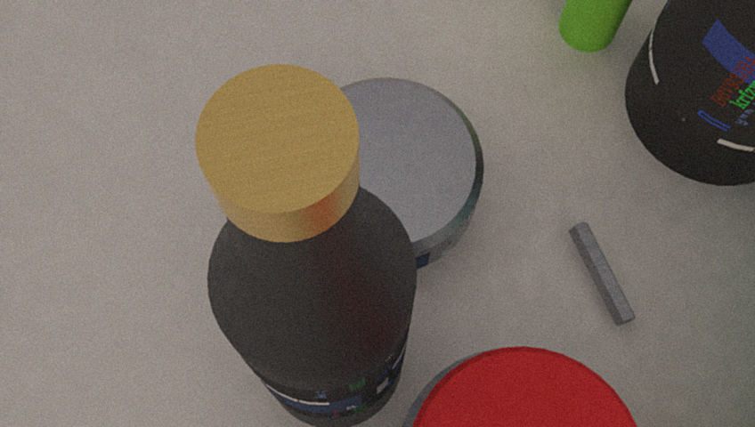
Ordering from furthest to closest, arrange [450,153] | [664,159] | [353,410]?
[664,159] → [450,153] → [353,410]

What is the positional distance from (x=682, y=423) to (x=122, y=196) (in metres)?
0.270

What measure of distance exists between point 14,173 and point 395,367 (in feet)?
0.717

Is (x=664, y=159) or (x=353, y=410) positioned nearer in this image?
(x=353, y=410)

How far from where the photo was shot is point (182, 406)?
367 mm

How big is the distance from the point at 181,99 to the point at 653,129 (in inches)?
8.84

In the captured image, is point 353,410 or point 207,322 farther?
point 207,322

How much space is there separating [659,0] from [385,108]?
0.165m

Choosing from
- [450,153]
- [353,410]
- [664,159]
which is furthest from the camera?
[664,159]

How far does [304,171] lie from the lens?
0.507ft

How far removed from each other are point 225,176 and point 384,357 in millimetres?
110

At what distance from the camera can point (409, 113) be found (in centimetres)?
37.6

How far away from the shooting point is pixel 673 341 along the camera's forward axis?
14.85 inches

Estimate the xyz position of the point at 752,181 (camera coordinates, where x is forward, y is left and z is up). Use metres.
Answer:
(0.400, -0.175, 0.015)

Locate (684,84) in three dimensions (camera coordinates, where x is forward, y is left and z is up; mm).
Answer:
(354, -127, 53)

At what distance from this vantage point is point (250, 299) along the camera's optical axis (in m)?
0.212

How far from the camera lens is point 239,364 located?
0.373 metres

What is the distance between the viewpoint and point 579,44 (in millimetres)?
422

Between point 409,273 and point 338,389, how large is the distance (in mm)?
46

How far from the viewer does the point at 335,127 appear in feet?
0.516

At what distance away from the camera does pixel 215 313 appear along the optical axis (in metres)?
0.239

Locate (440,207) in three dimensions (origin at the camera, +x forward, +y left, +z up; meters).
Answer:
(0.361, -0.026, 0.002)
